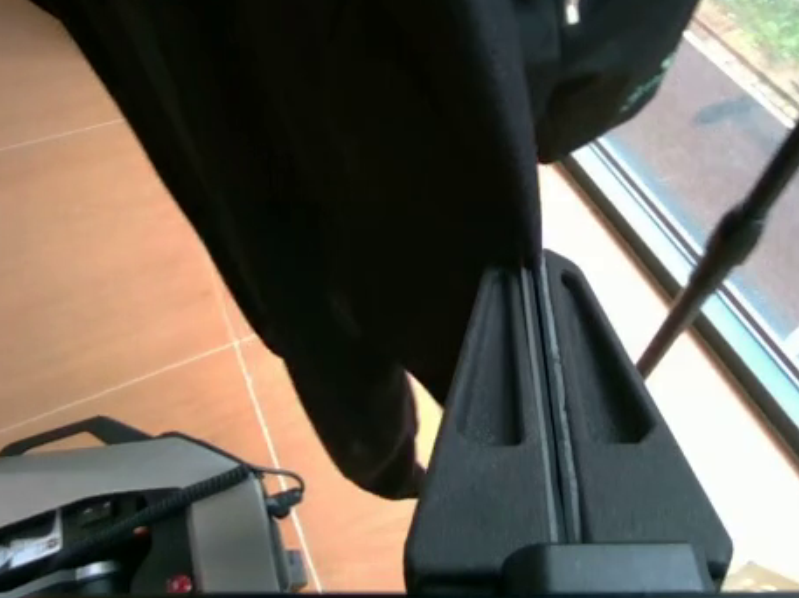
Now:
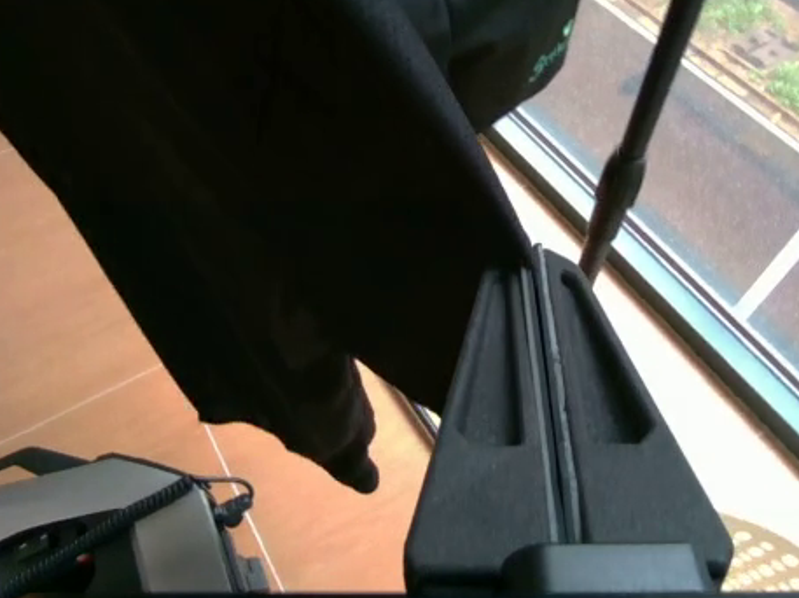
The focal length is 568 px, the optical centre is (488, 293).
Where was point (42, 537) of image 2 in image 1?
[105, 505]
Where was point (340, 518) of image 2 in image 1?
[379, 520]
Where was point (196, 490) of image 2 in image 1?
[252, 479]
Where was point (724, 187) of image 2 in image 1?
[783, 221]
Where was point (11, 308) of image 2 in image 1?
[81, 281]
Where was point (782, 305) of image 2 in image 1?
out of view
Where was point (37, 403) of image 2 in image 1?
[100, 374]
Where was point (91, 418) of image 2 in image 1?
[149, 394]
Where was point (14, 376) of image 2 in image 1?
[81, 347]
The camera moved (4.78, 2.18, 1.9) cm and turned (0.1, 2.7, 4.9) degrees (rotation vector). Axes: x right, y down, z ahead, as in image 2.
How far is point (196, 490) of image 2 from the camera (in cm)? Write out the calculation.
Match in image 1: (252, 479)
Lens distortion: small
Corrected for the turn = (252, 479) rotated by (-0.1, -2.7, -4.9) degrees = (237, 505)
Shift in x = 237 - 196 = 41 px
Pixels from centre = 237 - 488 = -251 px
Depth = (focal length · move right - pixels from centre · move ahead) / shift = (568 · 4.78 - (-251) · 1.9) / 41 = (2715.04 - (-476.9)) / 41 = 3191.94 / 41 = 77.9 cm
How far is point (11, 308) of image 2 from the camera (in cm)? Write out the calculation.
Match in image 1: (81, 281)
Lens distortion: too large to triangulate
Depth by eye ≈ 116.4 cm
